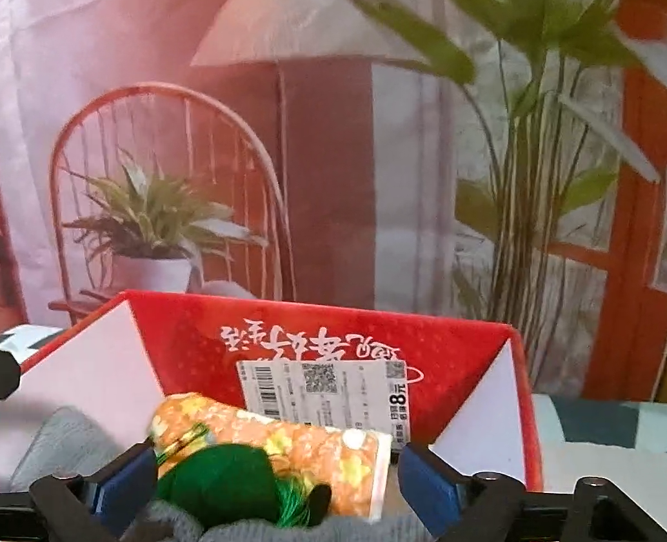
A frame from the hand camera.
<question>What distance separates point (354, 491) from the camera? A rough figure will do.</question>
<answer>24 centimetres.</answer>
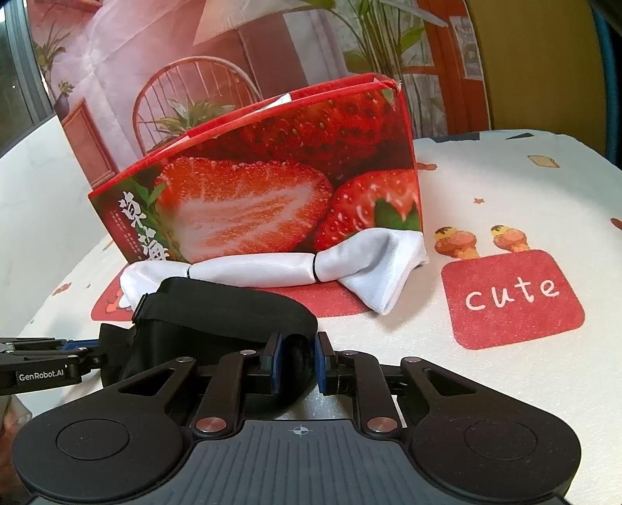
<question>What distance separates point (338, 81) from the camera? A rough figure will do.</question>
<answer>32 centimetres.</answer>
